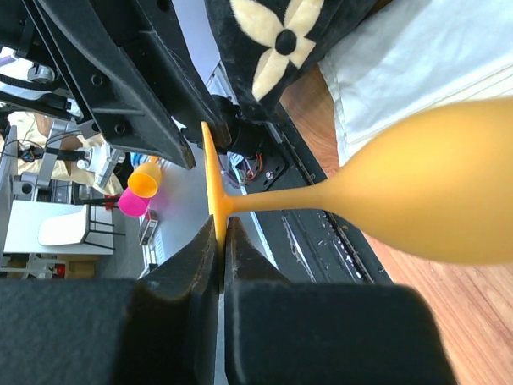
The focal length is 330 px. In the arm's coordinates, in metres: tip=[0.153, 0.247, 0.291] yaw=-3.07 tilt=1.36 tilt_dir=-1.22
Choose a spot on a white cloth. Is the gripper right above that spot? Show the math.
White cloth: pixel (437, 47)
Spot straight below the gripper: (465, 265)
Gap right in the image ≈ 0.028 m, after correcting for the viewing angle (in raw pixels, the point is left of the landing spot)
Gap up in the image ≈ 0.233 m
Image right, in the arm's axes = (cos(yaw), sin(yaw)) = (cos(-3.07), sin(-3.07)) = (-0.997, -0.072)
Image up, in the arm's axes = (-sin(yaw), cos(yaw)) = (0.072, -0.997)
Move = gap right × image right + gap up × image up = 0.028 × (-0.997, -0.072) + 0.233 × (0.072, -0.997) = (-0.011, -0.234) m
Target = tip + move = (0.153, 0.247) + (-0.011, -0.234) = (0.142, 0.013) m
Length of the move = √((-0.011)² + (-0.234)²) = 0.234 m
Lined up (within 0.02 m)? 0.234 ≥ 0.02, so no
